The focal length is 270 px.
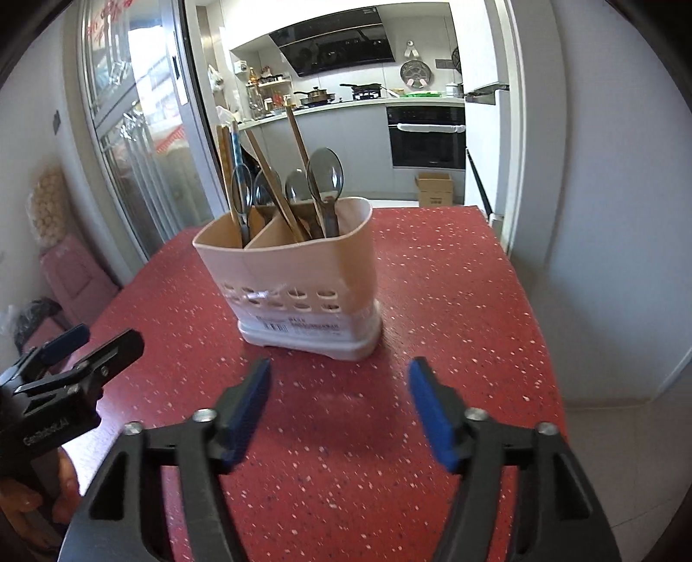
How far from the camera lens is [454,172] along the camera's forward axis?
5.154 ft

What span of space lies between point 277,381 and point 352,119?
1859mm

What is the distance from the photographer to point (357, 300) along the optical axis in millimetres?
208

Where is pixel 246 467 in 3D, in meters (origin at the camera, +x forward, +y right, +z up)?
(0.179, -0.077, -0.144)

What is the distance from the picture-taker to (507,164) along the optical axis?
0.39 meters

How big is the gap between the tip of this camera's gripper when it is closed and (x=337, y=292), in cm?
8.0

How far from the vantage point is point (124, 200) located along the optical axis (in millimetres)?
785

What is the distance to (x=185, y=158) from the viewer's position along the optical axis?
650 mm

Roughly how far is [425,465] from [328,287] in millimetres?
156

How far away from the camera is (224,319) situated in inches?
12.83

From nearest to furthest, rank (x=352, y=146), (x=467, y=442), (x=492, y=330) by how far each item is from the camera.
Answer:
1. (x=467, y=442)
2. (x=492, y=330)
3. (x=352, y=146)

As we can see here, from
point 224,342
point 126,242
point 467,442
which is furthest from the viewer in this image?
point 126,242

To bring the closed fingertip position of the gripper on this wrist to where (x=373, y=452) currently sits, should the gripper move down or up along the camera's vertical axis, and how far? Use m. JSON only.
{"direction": "down", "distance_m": 0.085}

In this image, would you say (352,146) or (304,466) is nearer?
(304,466)

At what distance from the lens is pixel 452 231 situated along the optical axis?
40.3 centimetres

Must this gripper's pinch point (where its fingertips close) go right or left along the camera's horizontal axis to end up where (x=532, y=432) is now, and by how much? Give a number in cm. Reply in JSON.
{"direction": "right", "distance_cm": 5.9}

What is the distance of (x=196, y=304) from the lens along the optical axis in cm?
36.3

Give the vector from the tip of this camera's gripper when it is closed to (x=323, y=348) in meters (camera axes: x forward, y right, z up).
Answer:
(0.116, -0.015, -0.013)

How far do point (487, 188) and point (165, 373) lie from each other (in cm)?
74.4

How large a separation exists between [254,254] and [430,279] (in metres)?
0.22

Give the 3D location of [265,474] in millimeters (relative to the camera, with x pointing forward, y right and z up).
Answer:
(174, -59, -145)

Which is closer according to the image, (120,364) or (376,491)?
(120,364)

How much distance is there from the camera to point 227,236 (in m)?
0.25

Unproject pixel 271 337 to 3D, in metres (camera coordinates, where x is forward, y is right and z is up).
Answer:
(0.263, -0.068, -0.043)

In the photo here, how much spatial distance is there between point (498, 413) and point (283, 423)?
0.19 metres

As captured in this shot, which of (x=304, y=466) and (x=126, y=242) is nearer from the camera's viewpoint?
(x=304, y=466)

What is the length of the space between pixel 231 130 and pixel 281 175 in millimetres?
2032
